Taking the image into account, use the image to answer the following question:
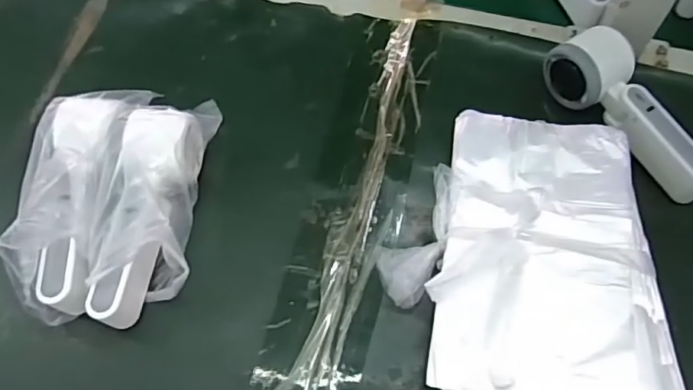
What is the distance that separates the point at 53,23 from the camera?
0.545 meters

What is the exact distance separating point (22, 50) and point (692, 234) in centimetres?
62.1

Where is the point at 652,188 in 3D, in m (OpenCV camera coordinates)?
(0.267, -0.006, 0.449)

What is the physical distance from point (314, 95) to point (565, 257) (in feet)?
0.853

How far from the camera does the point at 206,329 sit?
0.407m

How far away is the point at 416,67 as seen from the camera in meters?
0.492

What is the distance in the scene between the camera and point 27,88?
51.2cm

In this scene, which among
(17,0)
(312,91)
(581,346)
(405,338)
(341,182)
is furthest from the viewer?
(17,0)

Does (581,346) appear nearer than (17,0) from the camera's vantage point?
Yes

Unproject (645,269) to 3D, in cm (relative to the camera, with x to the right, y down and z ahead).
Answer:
(21.6, 5.3, 37.3)

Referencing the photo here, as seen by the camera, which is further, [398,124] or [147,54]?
[147,54]

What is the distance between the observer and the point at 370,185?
44.8 cm

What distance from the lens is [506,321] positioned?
1.148ft

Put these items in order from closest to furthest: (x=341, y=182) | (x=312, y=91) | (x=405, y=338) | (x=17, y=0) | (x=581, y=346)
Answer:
(x=581, y=346) < (x=405, y=338) < (x=341, y=182) < (x=312, y=91) < (x=17, y=0)

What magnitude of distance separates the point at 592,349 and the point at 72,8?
1.814 ft

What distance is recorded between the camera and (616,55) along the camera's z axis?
43.4cm

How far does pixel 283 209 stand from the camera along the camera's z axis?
449 mm

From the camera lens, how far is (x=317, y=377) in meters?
0.382

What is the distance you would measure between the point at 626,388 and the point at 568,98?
0.242m

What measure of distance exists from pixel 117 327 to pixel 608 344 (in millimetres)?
343

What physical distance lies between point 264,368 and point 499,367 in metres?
0.163

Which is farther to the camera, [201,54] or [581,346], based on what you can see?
[201,54]

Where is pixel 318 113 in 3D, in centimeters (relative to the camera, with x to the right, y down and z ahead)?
(-2.2, -7.3, 48.9)
